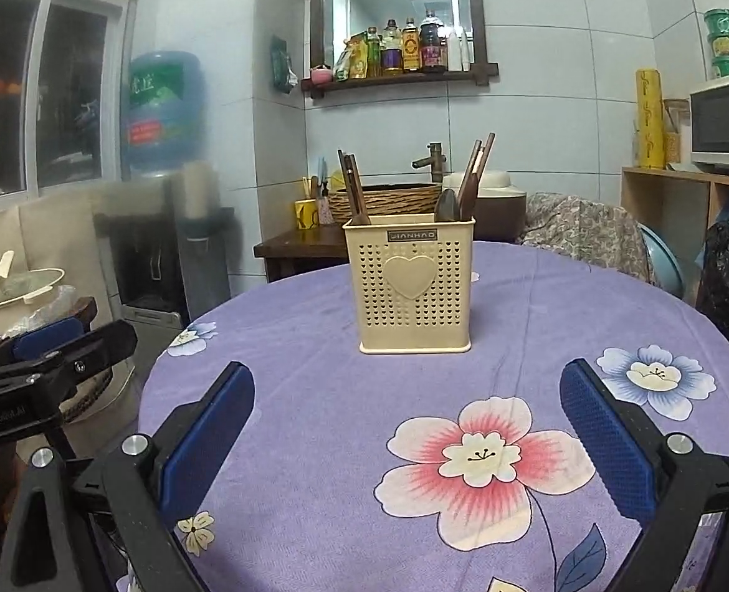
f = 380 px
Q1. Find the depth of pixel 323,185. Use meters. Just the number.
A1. 1.481

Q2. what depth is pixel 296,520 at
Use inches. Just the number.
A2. 9.2

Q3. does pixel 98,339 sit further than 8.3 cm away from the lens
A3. yes

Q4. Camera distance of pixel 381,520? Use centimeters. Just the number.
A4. 23.1

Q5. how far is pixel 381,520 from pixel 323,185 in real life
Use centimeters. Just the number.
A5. 139.4

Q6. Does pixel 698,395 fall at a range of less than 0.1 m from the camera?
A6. no

